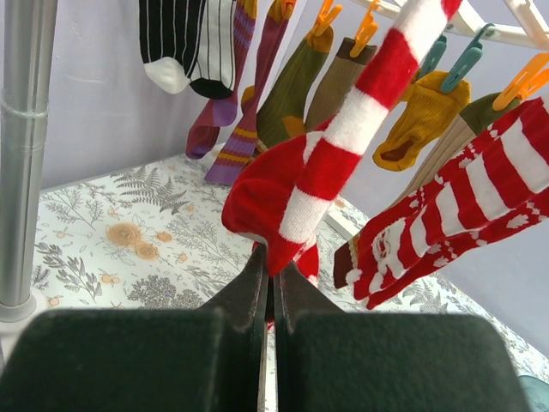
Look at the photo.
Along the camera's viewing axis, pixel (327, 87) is 52 cm out.
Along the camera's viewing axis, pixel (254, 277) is 10 cm out.
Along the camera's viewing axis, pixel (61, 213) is 46 cm out.
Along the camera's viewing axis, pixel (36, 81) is 20 cm out.
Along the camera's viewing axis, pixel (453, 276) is 73 cm out.
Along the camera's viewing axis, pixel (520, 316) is 68 cm out.
